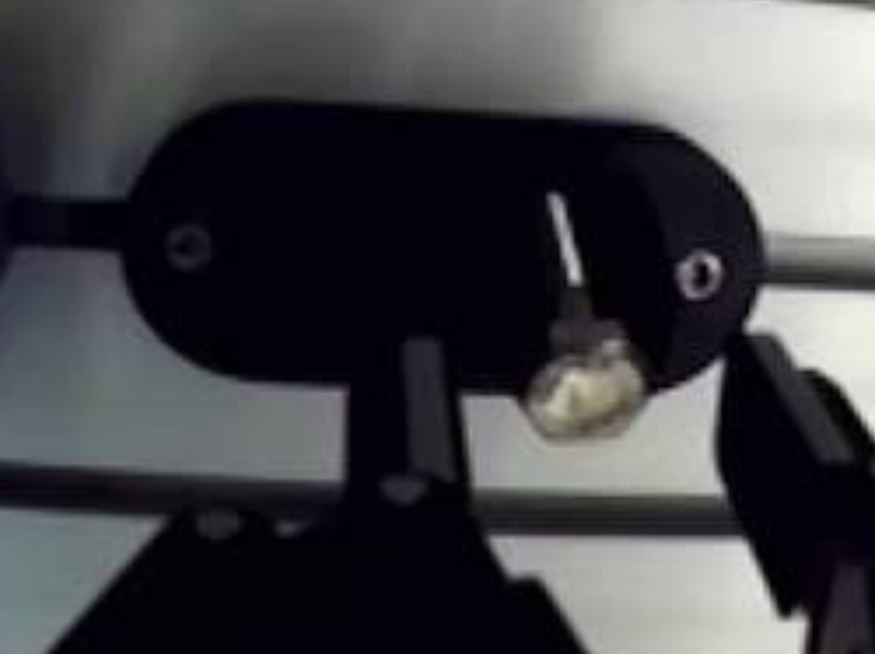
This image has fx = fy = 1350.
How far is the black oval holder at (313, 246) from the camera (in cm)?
21.7
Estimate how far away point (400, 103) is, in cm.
21.6
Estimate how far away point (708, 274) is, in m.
0.213
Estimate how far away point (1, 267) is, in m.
0.215
